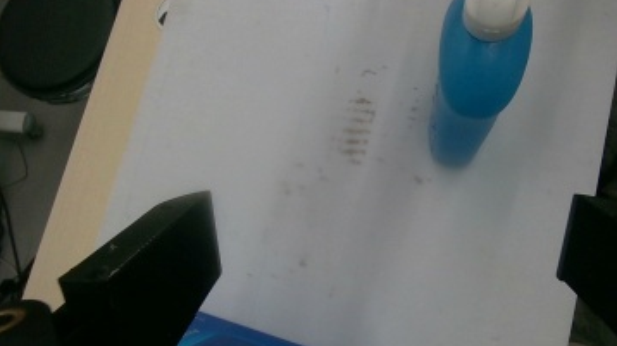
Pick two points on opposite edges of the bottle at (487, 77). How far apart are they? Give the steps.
Actual span: about 4.8 cm
Opposite edges: (440, 71), (518, 81)
Span in pixels = sqrt((518 - 440)^2 + (81 - 71)^2) = 79 px
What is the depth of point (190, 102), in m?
0.432
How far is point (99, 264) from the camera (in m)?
0.064
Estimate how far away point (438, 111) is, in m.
0.282
